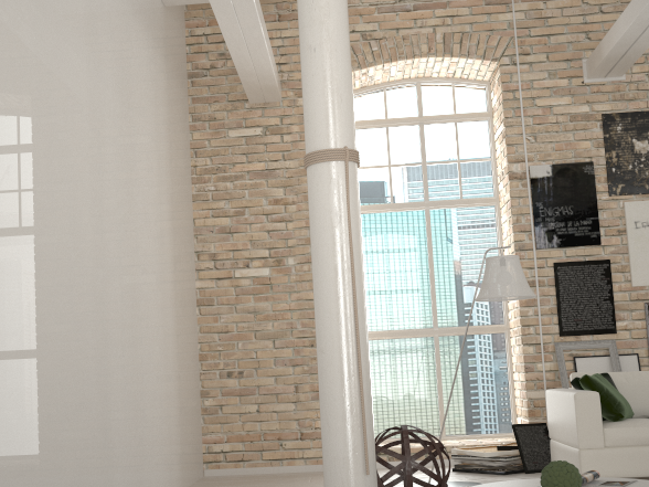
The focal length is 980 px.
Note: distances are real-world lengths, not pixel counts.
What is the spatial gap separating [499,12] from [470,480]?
4451 mm

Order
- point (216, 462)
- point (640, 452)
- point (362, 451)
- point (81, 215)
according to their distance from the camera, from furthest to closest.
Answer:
point (216, 462)
point (640, 452)
point (81, 215)
point (362, 451)

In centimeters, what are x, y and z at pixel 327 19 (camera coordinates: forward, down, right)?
(458, -104, 1)

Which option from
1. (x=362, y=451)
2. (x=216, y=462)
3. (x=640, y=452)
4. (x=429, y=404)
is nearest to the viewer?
(x=362, y=451)

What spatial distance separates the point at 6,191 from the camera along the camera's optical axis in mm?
4181

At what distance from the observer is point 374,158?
1006 cm

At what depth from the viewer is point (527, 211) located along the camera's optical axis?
9.25 m

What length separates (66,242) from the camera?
5.05 meters

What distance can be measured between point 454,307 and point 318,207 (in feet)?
18.3

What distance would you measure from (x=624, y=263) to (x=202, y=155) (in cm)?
405

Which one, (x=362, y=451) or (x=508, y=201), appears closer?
(x=362, y=451)

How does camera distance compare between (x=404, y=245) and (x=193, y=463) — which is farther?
(x=404, y=245)

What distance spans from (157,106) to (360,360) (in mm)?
4094

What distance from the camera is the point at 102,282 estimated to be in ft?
18.8

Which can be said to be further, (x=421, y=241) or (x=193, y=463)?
(x=421, y=241)

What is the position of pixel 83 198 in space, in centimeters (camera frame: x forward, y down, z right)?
(543, -25, -135)

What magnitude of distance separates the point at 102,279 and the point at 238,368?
3.57 m

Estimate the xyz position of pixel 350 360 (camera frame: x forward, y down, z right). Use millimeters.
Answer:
(4386, 521, 114)

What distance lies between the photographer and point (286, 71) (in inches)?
374

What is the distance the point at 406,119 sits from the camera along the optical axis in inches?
396

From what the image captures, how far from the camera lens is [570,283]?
29.9 ft

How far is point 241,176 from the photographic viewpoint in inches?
369

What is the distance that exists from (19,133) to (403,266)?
5967 mm
